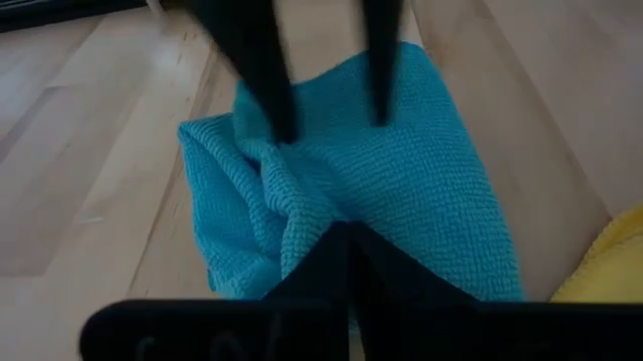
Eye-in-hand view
[request] In this wrist camera shot, should the yellow towel at [606, 280] be moved to the right or to the left to line up with the gripper?
[reply] left
[request] Regarding the picture, is the yellow towel at [606, 280] down or up from the soft blue microfiber towel at [394, 175]?
[reply] down
[request] The soft blue microfiber towel at [394, 175] stays where it is. Does the yellow towel at [606, 280] need to be moved left or right to reach it?
[reply] left
